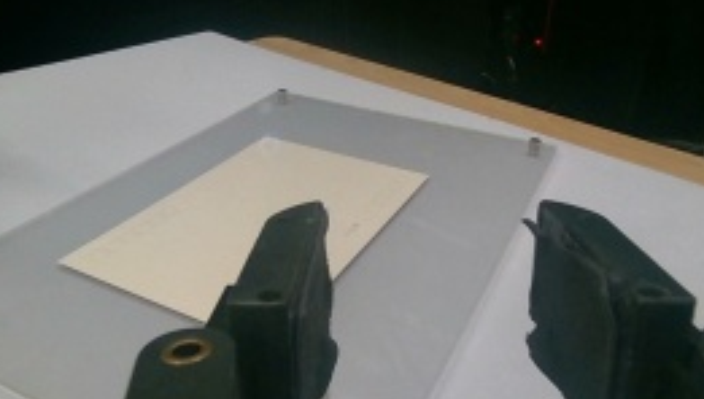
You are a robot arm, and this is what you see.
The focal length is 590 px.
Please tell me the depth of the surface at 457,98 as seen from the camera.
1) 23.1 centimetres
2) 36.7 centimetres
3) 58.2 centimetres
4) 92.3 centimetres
3
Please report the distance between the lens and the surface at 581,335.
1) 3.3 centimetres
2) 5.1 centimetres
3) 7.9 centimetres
3
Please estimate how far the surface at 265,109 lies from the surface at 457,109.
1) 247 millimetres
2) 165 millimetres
2
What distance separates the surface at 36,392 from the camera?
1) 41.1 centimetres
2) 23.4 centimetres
2
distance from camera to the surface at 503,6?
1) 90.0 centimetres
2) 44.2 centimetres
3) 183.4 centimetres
3
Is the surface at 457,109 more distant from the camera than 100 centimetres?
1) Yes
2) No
2
